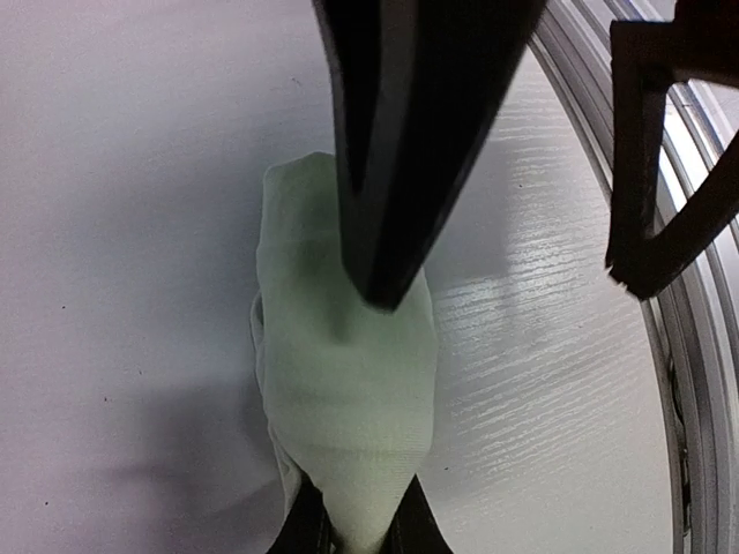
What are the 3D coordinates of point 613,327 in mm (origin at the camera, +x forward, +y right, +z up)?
(122, 93, -21)

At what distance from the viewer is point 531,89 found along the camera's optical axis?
0.478 ft

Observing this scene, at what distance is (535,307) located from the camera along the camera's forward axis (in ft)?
0.40

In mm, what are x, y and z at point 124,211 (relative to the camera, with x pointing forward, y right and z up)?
(119, -81, 20)

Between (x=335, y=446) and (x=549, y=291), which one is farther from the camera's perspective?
(x=549, y=291)

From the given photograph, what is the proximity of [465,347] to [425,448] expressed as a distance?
0.156ft

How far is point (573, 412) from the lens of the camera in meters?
0.11

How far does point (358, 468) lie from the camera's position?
6.6 cm

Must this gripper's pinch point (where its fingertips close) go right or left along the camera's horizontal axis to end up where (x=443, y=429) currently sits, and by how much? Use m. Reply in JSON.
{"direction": "right", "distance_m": 0.026}

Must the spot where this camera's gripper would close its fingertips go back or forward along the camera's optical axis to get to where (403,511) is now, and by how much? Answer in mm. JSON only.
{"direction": "back", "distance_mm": 27}

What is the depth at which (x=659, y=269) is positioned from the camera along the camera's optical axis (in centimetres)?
7.6

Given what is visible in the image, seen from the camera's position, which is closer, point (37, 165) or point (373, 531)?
point (373, 531)

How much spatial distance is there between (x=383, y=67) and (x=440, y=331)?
0.303ft

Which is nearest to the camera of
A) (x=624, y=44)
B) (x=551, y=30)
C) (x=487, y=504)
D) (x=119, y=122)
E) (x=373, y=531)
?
(x=373, y=531)

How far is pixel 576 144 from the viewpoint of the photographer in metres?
0.14

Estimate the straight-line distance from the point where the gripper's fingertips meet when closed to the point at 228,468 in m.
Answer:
0.04

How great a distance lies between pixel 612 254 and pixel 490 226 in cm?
4.5

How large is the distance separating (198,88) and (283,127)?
1.64 inches

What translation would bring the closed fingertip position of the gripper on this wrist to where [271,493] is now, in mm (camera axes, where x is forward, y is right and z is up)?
(8, -25, -13)

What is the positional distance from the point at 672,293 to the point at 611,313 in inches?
1.44

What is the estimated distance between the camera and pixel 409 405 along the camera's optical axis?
0.243 feet

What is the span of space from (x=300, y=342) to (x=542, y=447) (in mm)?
90

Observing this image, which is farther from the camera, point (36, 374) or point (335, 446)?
point (36, 374)

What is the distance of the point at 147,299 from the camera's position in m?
0.11

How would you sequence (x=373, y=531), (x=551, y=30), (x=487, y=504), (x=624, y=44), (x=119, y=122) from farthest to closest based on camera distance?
(x=551, y=30) → (x=119, y=122) → (x=487, y=504) → (x=624, y=44) → (x=373, y=531)

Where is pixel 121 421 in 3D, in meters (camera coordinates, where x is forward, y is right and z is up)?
(0.102, -0.074, -0.048)

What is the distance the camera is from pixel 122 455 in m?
0.10
